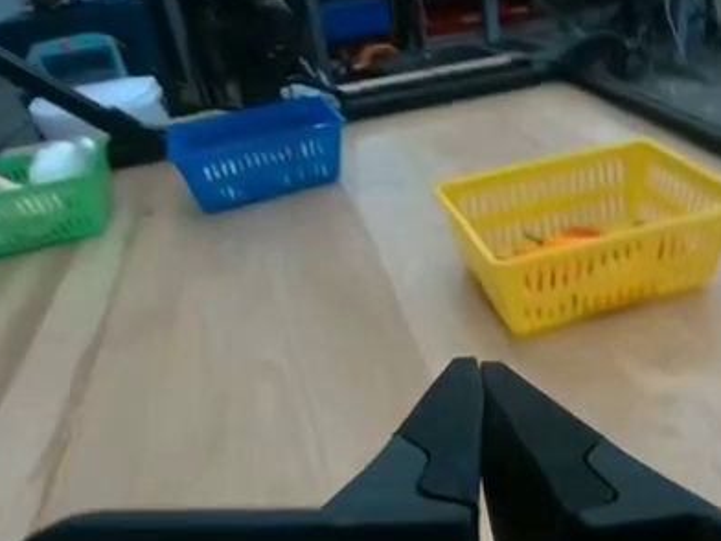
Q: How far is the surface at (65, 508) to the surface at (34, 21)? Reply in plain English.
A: The surface at (34, 21) lies at a distance from the surface at (65, 508) of about 270.5 cm.
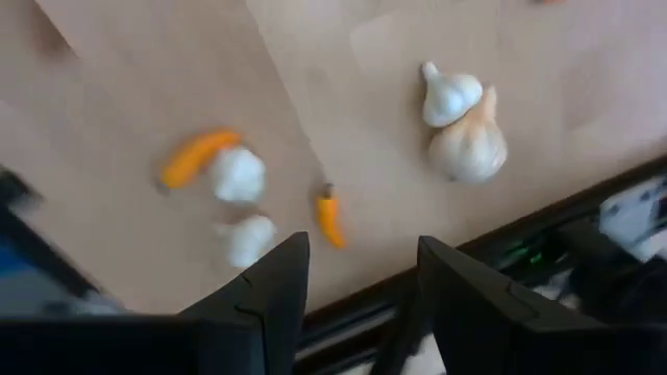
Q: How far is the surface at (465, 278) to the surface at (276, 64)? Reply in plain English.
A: The surface at (276, 64) lies at a distance from the surface at (465, 278) of about 16.9 cm.
